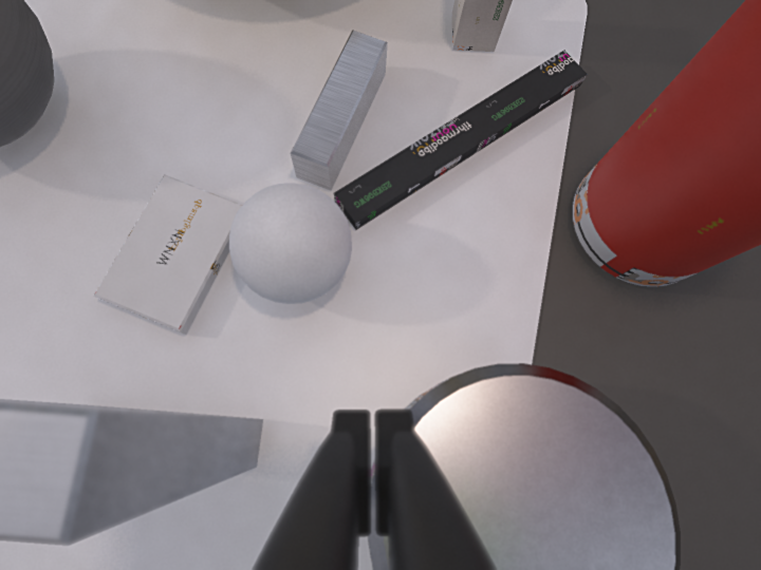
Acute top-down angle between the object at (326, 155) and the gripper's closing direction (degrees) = 68
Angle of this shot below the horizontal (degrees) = 74
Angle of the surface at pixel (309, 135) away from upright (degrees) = 90
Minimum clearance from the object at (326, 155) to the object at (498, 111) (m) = 0.004
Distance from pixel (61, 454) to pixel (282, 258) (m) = 0.090
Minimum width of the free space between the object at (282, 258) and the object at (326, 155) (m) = 0.011
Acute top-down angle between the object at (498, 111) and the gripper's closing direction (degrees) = 35
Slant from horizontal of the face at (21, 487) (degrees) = 0
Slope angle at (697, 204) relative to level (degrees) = 90
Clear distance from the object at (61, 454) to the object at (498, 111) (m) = 0.075
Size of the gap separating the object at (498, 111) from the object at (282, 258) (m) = 0.008
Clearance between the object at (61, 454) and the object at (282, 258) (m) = 0.037
